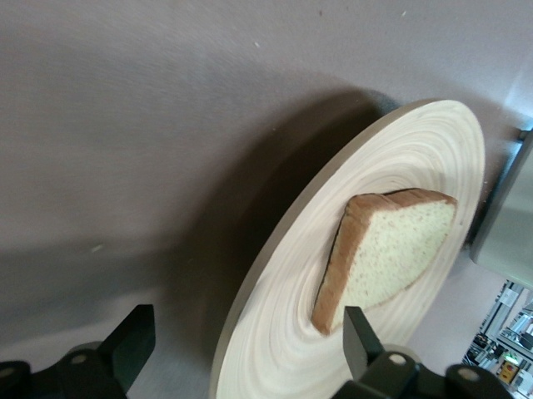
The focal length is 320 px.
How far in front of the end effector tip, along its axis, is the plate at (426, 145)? 2.8 in along the approach axis.
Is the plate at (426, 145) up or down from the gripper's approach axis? You'd move up.
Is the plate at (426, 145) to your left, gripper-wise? no
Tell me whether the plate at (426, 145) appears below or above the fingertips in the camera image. The plate at (426, 145) appears above the fingertips in the camera image.
